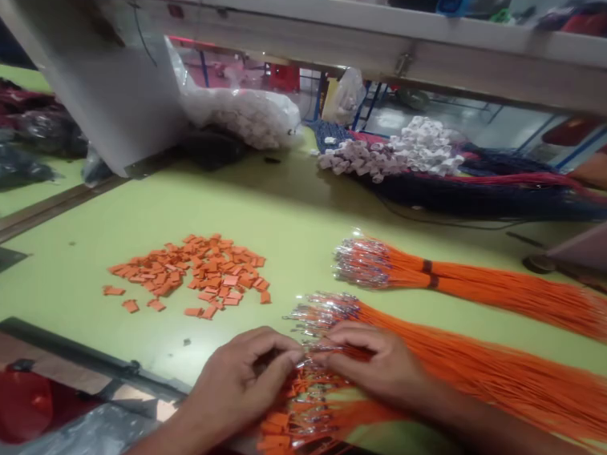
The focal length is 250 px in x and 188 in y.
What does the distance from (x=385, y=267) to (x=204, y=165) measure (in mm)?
516

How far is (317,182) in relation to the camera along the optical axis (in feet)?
2.04

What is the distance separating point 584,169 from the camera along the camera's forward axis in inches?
31.59

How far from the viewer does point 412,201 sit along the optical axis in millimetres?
574

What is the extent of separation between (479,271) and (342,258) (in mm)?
224

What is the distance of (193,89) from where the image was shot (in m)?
0.63

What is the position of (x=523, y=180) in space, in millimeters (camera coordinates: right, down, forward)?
(564, -158, 650)

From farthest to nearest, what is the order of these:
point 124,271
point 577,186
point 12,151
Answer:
point 577,186, point 12,151, point 124,271

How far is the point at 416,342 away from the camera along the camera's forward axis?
30.6cm

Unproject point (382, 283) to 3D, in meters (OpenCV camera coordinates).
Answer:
(0.116, 0.111, 0.365)

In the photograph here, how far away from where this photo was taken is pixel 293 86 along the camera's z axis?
12.022 ft

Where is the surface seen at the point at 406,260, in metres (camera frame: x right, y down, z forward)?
(0.170, 0.072, 0.413)

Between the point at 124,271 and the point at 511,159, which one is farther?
the point at 511,159

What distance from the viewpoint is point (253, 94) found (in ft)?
2.06

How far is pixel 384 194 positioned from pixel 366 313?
37.0 cm

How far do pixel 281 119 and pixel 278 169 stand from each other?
0.16 metres

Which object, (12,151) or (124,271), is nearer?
(124,271)

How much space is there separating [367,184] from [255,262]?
14.75 inches

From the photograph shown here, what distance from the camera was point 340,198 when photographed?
1.904 ft

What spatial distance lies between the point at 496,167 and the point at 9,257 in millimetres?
1093

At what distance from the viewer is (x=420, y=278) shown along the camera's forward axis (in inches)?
14.84

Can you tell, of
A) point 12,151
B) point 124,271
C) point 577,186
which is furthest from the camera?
point 577,186
